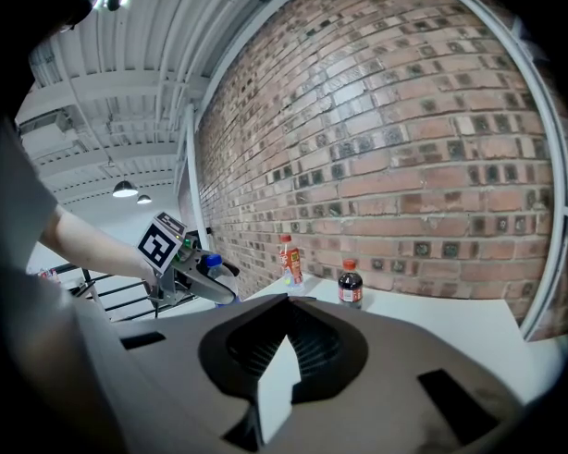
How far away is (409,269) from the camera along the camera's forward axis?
1.024 feet

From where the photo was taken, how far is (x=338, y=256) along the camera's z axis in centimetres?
48.3

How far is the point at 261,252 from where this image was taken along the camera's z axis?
86.6 centimetres

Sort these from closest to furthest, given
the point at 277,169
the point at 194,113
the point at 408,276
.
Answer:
1. the point at 408,276
2. the point at 277,169
3. the point at 194,113

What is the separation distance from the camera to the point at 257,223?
0.821 meters

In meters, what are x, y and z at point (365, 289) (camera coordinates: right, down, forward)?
(0.279, 0.217, 0.414)

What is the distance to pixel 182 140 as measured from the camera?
5.765 feet

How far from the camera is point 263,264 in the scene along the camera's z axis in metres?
0.883

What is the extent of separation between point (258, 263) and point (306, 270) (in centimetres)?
42.0

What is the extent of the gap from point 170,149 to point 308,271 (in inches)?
142.85

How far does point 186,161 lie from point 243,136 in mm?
2471

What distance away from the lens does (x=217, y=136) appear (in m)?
1.032

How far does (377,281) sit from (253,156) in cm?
81.1

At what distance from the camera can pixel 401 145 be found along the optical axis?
0.265m

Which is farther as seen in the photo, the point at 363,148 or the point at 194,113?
the point at 194,113

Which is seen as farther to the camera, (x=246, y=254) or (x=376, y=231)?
(x=246, y=254)

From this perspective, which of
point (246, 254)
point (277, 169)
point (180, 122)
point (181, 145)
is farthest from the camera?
point (181, 145)

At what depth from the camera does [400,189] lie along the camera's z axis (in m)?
0.297

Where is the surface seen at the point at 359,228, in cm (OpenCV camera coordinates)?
(23.7, 0.6, 40.6)

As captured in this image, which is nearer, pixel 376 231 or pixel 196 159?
pixel 376 231

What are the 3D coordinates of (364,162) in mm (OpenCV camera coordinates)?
(232, -188, 349)

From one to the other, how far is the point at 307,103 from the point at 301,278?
64.0cm

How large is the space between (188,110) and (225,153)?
3.719ft
